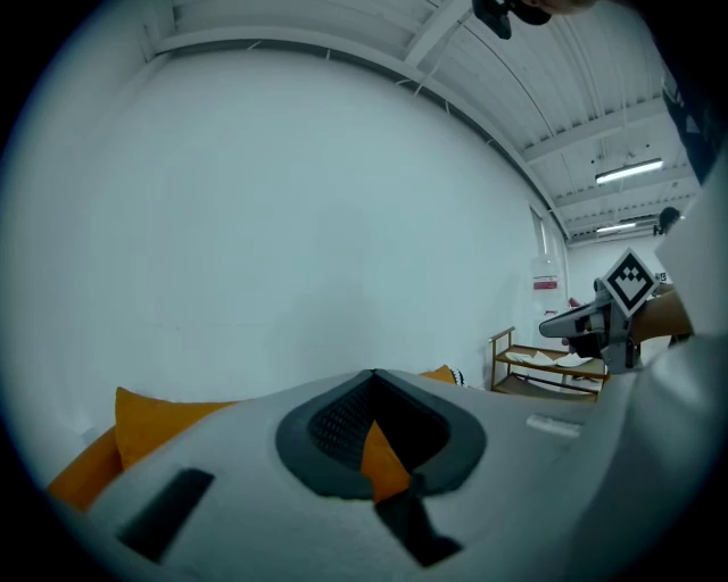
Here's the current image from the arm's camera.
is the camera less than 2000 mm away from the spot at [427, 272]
yes

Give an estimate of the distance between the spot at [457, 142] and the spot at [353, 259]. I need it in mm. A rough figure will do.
1438 mm

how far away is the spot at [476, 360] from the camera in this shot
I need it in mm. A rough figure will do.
925 mm

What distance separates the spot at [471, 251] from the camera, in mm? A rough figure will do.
960 mm

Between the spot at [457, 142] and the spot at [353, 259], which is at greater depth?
the spot at [457, 142]

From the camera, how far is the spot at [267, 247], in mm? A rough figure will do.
520 mm

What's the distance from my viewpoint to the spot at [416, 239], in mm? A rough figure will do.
781 mm

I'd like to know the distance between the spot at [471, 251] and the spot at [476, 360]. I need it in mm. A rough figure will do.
686 mm

